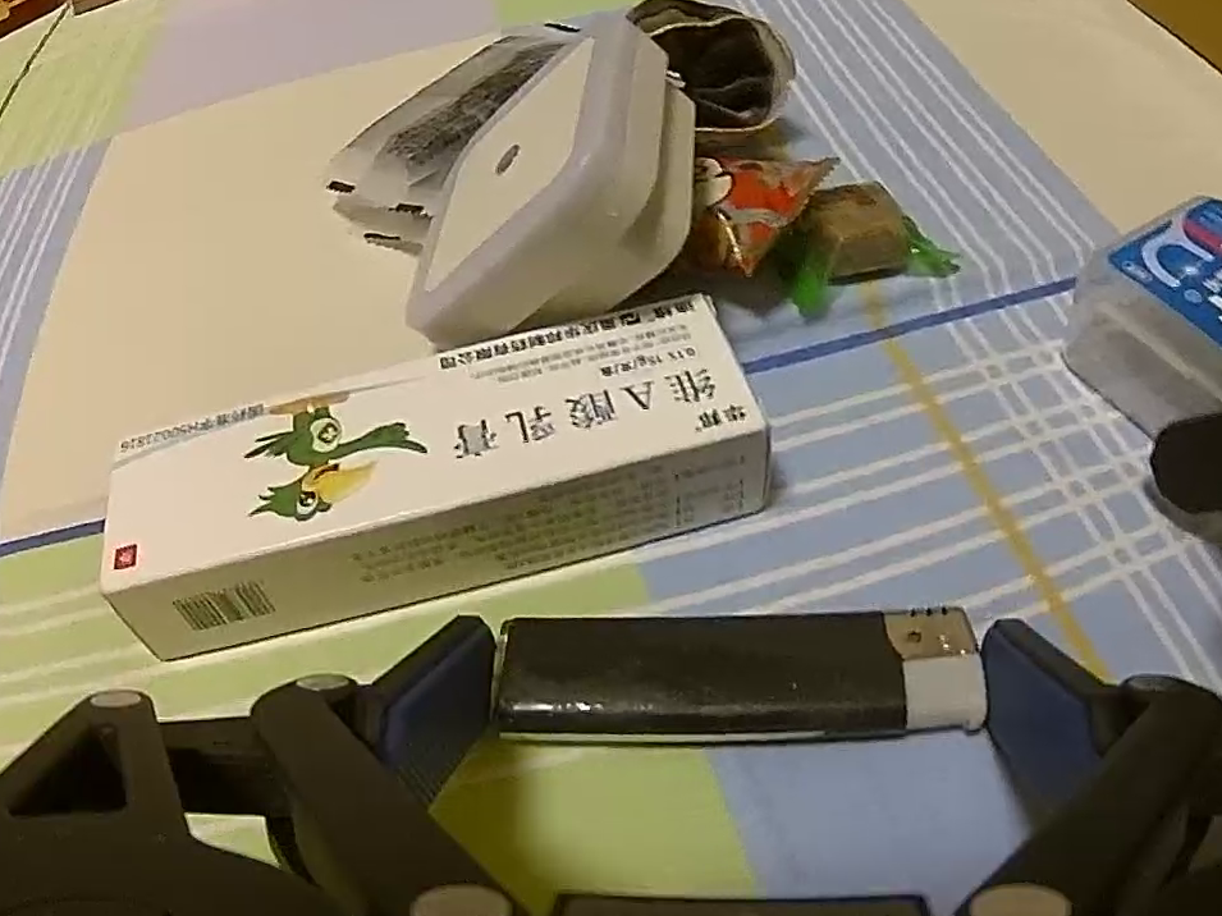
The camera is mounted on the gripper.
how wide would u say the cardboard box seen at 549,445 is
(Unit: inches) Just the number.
1.7

